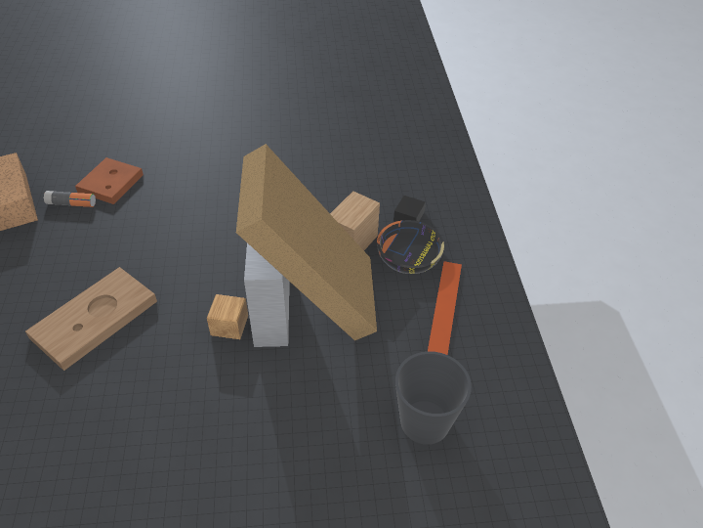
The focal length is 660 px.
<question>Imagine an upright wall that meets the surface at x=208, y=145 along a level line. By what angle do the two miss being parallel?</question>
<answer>Approx. 90°.</answer>
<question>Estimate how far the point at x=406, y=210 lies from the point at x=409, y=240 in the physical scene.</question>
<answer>Approx. 4.4 cm.</answer>
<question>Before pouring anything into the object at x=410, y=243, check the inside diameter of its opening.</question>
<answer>Approx. 7.9 cm.</answer>
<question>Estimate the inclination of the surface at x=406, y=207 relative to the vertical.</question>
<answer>Approx. 90°.</answer>
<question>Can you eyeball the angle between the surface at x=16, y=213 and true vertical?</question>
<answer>Approx. 0°.</answer>
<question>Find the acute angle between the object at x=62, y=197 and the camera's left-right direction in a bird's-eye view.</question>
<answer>Approx. 4°.</answer>
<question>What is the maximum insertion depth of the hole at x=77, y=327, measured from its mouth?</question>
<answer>Approx. 0.6 cm.</answer>
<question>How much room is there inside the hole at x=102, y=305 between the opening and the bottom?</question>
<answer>Approx. 0.6 cm.</answer>
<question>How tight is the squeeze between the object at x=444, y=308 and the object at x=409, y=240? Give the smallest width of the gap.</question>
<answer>Approx. 0.7 cm.</answer>
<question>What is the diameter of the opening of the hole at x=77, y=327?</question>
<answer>Approx. 1.1 cm.</answer>
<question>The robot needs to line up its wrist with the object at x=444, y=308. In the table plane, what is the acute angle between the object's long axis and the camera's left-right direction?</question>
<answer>Approx. 77°.</answer>
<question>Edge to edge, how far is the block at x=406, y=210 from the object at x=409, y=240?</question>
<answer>Approx. 0.6 cm.</answer>
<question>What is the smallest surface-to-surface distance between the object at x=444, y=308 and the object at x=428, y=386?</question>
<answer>Approx. 4.2 cm.</answer>
